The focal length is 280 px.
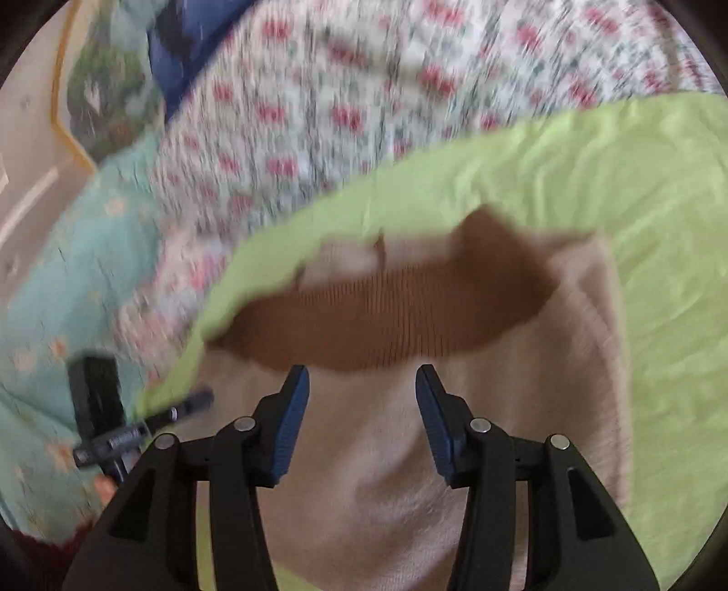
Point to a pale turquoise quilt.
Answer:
[77,282]

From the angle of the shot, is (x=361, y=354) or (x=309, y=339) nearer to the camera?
(x=361, y=354)

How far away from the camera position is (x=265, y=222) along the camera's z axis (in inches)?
21.84

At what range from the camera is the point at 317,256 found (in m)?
0.301

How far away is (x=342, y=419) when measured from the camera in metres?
0.184

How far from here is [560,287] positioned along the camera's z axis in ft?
0.448

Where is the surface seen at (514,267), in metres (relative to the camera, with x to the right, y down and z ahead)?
(0.098, -0.020, 0.159)

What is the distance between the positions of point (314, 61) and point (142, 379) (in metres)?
0.773

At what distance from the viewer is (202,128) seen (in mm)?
385

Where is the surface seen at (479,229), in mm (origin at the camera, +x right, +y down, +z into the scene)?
(85, -50, 185)

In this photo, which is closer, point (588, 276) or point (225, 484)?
point (225, 484)

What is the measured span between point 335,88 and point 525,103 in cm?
25.5

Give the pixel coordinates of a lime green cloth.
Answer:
(614, 172)

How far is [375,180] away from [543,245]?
259 mm

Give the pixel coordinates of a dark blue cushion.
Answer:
[181, 54]

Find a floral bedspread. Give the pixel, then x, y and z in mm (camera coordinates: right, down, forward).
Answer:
(364, 91), at (4, -278, 299)

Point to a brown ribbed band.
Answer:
[387,313]

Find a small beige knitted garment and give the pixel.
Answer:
[377, 459]

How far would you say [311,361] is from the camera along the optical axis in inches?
9.05

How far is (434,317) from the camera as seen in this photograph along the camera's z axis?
19.2 cm

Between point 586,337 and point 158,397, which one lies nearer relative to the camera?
point 586,337

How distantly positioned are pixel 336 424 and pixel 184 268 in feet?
1.849

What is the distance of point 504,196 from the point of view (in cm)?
22.5
